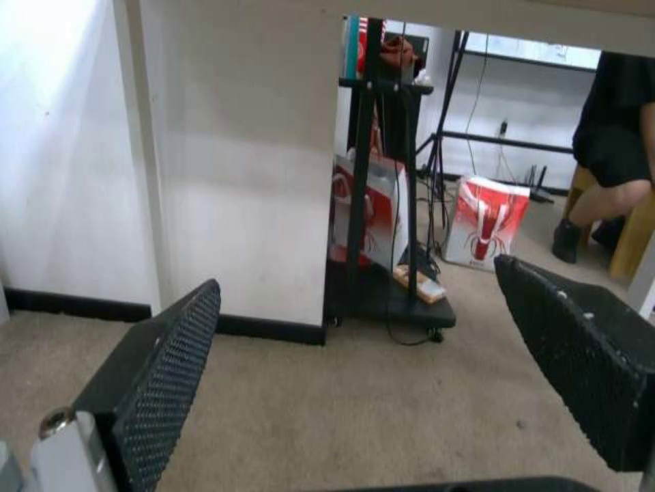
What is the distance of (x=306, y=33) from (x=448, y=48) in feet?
7.040

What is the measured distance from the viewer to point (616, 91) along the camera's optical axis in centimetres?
154.1

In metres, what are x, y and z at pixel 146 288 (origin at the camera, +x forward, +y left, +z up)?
(0.945, 0.521, -0.079)

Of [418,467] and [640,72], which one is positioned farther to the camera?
[640,72]

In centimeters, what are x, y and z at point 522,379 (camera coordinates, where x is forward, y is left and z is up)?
(96.5, -56.1, -27.8)

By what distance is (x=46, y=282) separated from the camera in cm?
93.9

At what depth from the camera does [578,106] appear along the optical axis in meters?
2.749

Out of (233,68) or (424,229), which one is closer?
(233,68)

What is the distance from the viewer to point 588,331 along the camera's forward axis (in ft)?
0.248

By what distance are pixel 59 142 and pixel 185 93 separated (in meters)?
0.346

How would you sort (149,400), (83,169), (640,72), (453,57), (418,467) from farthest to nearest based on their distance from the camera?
1. (453,57)
2. (640,72)
3. (83,169)
4. (418,467)
5. (149,400)

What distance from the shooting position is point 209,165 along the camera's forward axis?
833mm

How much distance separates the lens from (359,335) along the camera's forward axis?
1.037 meters

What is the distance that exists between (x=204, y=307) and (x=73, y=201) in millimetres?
1000

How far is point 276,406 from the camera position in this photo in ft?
2.592

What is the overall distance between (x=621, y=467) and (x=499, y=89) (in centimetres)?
312.9

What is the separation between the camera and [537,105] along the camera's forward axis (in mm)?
2752

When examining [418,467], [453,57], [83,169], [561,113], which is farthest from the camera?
[561,113]

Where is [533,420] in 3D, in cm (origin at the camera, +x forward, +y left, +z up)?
(84.6, -52.1, -32.2)

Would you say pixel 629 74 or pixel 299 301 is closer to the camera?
pixel 299 301

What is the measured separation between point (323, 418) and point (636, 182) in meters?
1.556

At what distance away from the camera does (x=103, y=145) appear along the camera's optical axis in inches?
32.40

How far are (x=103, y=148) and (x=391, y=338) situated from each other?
88.6cm
